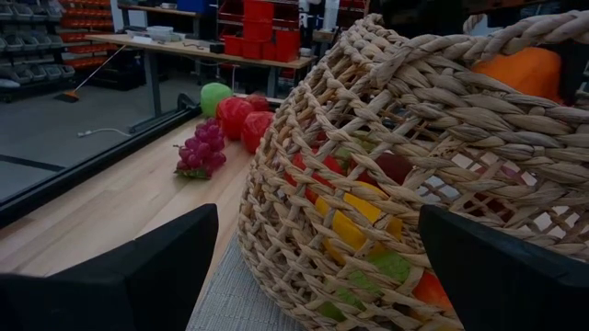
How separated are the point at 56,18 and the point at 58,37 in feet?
0.691

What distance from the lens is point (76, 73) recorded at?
3.901m

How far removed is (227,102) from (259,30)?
1.660 meters

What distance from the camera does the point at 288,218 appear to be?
0.641 ft

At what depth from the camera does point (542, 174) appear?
0.123m

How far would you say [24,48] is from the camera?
3.391 metres

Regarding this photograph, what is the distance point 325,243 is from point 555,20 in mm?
147

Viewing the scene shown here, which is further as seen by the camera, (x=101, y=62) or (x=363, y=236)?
(x=101, y=62)

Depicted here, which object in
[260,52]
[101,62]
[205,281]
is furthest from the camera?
[101,62]

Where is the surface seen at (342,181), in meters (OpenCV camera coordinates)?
(0.025, 0.007, 0.160)

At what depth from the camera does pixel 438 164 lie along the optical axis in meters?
0.134

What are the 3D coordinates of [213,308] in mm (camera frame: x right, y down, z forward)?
(-71, 118, 249)

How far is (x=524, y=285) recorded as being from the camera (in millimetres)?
65

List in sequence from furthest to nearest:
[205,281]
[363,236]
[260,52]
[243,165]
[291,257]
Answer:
1. [260,52]
2. [243,165]
3. [205,281]
4. [291,257]
5. [363,236]

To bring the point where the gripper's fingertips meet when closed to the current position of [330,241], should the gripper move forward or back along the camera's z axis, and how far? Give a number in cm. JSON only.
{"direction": "forward", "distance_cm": 6.4}

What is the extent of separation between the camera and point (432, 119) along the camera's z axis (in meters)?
0.138

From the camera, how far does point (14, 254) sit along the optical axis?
28.3cm

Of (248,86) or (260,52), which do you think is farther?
(248,86)

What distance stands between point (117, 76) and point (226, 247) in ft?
14.793

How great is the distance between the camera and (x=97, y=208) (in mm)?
358

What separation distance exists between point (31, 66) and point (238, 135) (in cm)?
435.6

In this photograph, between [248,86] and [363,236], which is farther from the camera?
[248,86]

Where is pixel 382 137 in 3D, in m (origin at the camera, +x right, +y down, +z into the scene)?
(0.042, -0.015, 0.146)

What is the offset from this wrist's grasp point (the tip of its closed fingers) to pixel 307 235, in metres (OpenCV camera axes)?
(-0.003, 0.025, 0.083)

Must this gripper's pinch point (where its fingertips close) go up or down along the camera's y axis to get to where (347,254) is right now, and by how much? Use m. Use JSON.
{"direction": "down", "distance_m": 0.031}

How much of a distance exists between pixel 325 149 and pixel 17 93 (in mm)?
4530

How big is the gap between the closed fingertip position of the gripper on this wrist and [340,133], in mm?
66
